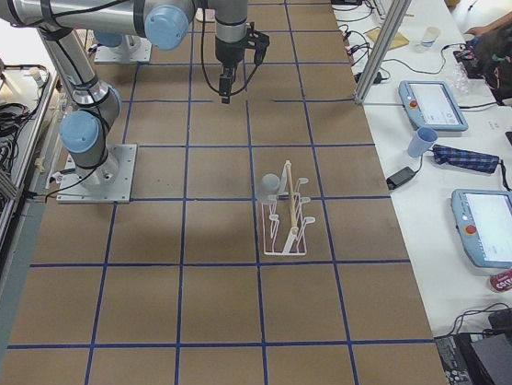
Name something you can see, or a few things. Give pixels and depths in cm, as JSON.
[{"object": "blue cup on desk", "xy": [424, 137], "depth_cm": 130.1}, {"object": "aluminium frame post", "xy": [393, 17], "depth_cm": 110.3}, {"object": "black power adapter", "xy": [397, 179], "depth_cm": 127.7}, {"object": "blue plaid umbrella", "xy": [441, 154], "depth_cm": 133.2}, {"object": "white wire cup rack", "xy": [283, 224], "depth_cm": 112.7}, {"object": "paper cup on desk", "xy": [430, 36], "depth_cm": 167.3}]
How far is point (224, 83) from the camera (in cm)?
86.5
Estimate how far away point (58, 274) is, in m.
1.050
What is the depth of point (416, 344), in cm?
93.7
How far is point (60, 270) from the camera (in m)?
1.054
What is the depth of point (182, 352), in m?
0.934
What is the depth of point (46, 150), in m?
2.315
